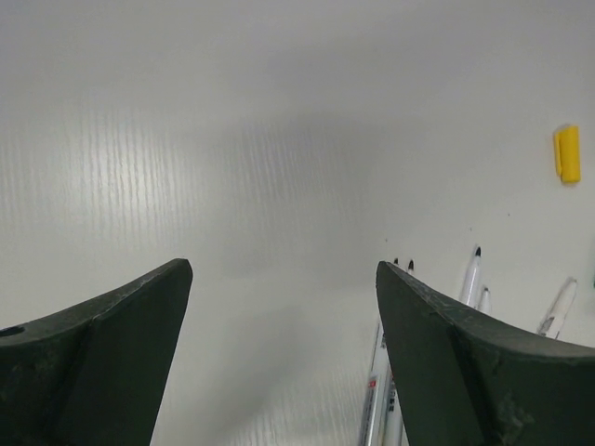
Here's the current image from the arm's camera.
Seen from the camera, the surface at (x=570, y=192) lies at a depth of 26.6 cm.
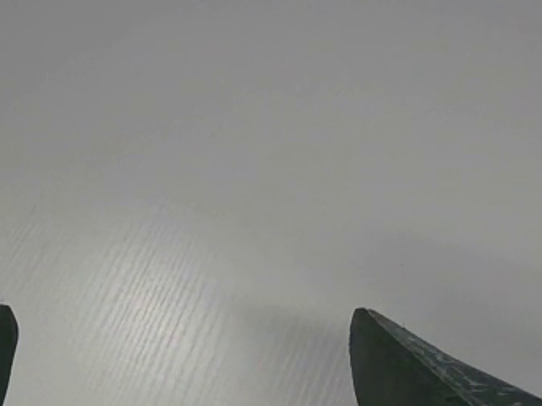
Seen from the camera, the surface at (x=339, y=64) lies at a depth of 42.2 cm.
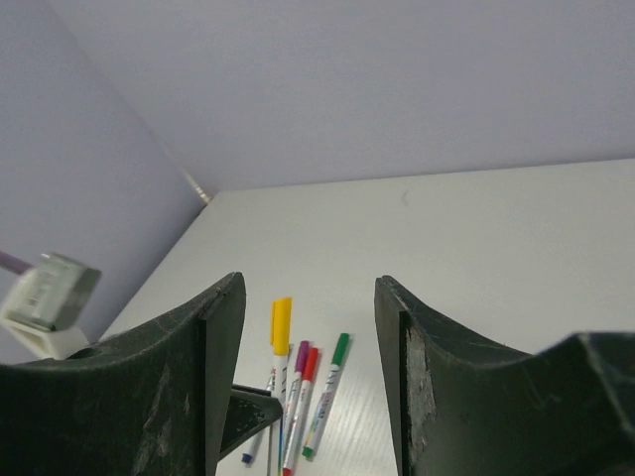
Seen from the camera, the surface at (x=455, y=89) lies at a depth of 52.1 cm.
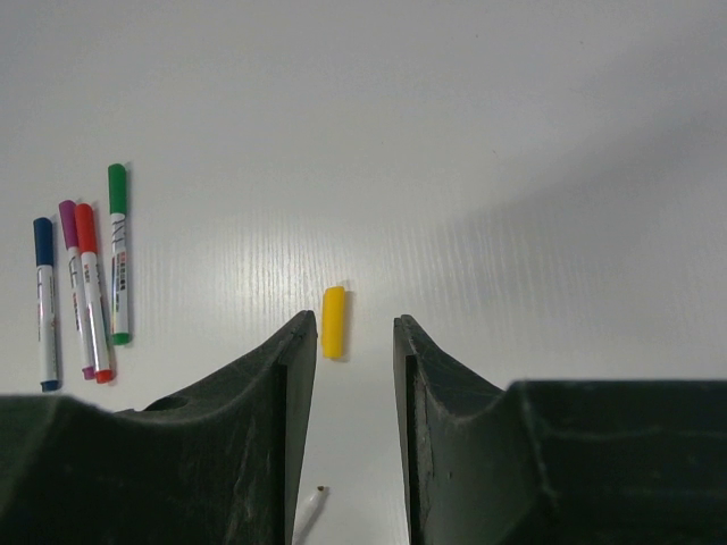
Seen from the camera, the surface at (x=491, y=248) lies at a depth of 24.6 cm.
